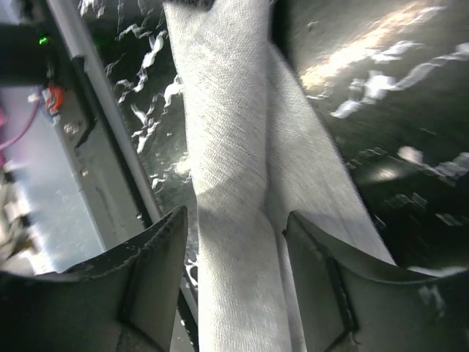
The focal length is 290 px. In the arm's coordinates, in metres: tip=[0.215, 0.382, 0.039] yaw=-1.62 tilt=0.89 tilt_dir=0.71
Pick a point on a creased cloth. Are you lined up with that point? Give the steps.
Creased cloth: pixel (242, 166)
Going straight down, the gripper lands at: (234, 216)
Gap right in the image ≈ 0.005 m
Gap up in the image ≈ 0.026 m
Image right, in the arm's axes = (cos(yaw), sin(yaw)) = (cos(-1.62), sin(-1.62)) = (-0.049, -0.999)
Image up, in the arm's axes = (-sin(yaw), cos(yaw)) = (0.999, -0.049)
Move = gap right × image right + gap up × image up = 0.005 × (-0.049, -0.999) + 0.026 × (0.999, -0.049) = (0.026, -0.006) m
Goal = tip + move = (0.215, 0.382) + (0.026, -0.006) = (0.241, 0.376) m
Distance to move = √(0.026² + (-0.006)²) = 0.027 m
Lined up (within 0.02 m)? 0.027 ≥ 0.02, so no
